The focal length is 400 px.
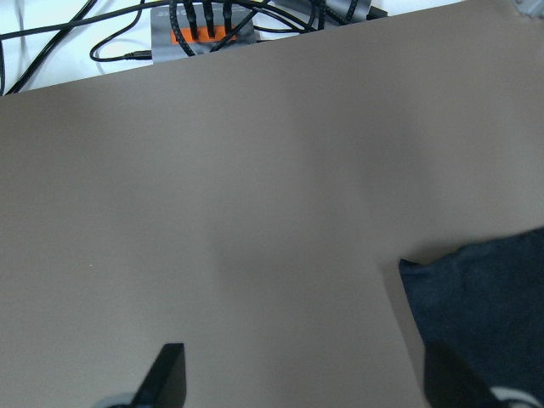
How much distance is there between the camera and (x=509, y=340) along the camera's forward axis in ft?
0.846

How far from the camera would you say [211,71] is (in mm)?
308

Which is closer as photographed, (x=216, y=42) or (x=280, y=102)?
(x=280, y=102)

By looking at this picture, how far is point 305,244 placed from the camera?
278 mm

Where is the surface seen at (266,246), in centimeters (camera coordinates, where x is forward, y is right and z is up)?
(27.6, -0.4, -2.8)

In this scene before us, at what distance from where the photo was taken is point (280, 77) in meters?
0.311

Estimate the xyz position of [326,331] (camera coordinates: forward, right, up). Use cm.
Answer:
(26.4, 3.6, -8.3)

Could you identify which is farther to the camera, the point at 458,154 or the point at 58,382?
the point at 458,154

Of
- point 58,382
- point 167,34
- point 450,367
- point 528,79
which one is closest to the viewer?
point 450,367

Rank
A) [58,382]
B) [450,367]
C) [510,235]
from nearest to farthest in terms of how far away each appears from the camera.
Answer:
[450,367] < [58,382] < [510,235]

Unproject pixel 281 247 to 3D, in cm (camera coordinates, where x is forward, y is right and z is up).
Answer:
(27.6, 0.7, -2.9)

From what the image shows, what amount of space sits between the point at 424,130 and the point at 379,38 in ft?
0.284

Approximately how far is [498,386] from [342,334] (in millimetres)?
103

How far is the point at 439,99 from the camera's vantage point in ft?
1.026

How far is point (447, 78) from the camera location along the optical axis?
31.8cm

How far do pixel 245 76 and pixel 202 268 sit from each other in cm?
15.2

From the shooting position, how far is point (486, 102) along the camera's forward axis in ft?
1.027

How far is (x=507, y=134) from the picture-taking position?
306 millimetres

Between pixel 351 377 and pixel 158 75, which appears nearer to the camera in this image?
pixel 351 377

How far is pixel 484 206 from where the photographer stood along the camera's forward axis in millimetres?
289

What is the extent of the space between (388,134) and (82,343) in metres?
0.261

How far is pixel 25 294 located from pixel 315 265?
0.195 m

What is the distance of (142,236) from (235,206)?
0.068m
